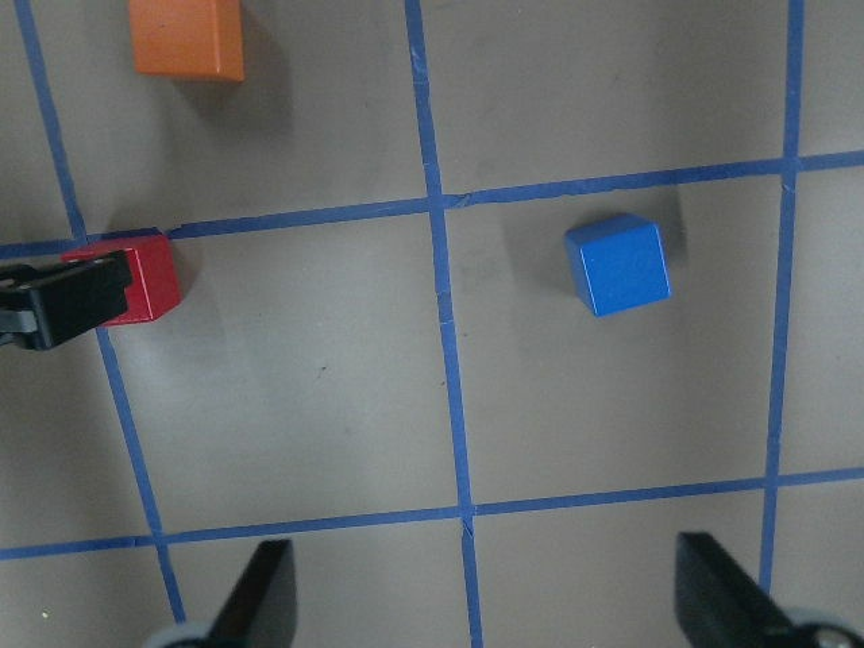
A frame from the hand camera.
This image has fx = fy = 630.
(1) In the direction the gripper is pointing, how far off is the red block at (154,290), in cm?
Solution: About 25 centimeters.
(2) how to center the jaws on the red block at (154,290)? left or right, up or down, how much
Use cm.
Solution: Adjust 19 centimeters to the left and 5 centimeters up.
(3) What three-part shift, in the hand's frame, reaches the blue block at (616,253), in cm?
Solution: Looks like 10 centimeters to the right, 8 centimeters up and 23 centimeters forward.
